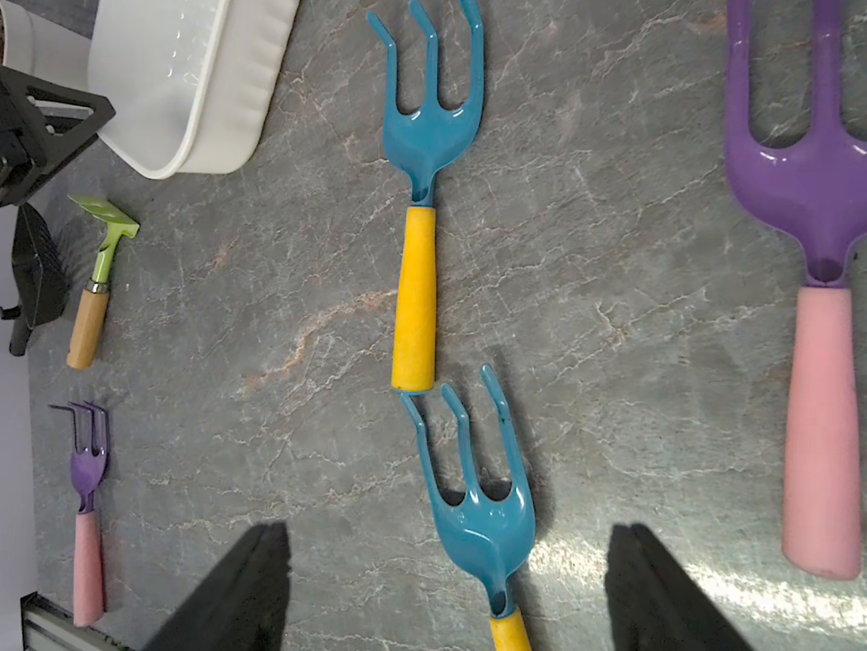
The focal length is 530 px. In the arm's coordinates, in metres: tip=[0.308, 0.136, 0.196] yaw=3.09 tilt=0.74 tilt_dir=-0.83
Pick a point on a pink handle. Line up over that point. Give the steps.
Pink handle: pixel (823, 436)
Spot straight below the gripper: (658, 384)
Offset right in the picture ≈ 0.064 m
Offset up in the picture ≈ -0.009 m
Picture right, in the arm's axes = (cos(yaw), sin(yaw)) = (cos(3.09), sin(3.09)) = (-0.999, 0.052)
Picture up, in the arm's axes = (-sin(yaw), cos(yaw)) = (-0.052, -0.999)
Move = offset right · picture right + offset up · picture up = 0.064 · (-0.999, 0.052) + (-0.009) · (-0.052, -0.999) = (-0.063, 0.012) m
New position = tip + move = (0.308, 0.136) + (-0.063, 0.012) = (0.245, 0.148) m
Distance to move = √((-0.063)² + 0.012²) = 0.064 m
Lined up to begin with (within 0.02 m)? 0.064 ≥ 0.02, so no
